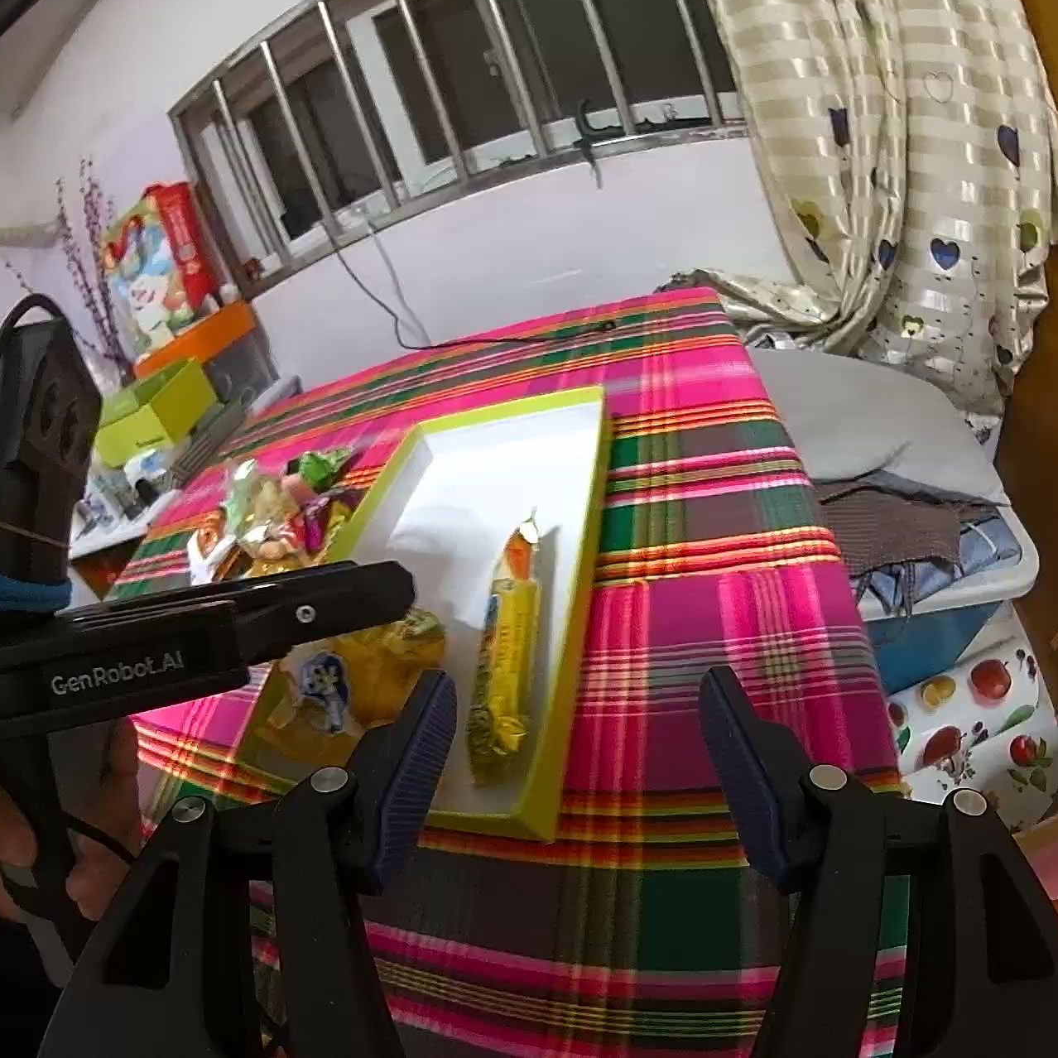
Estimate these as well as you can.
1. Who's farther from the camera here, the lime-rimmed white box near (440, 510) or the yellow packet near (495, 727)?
the lime-rimmed white box
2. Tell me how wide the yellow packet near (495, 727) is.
Something like 0.021m.
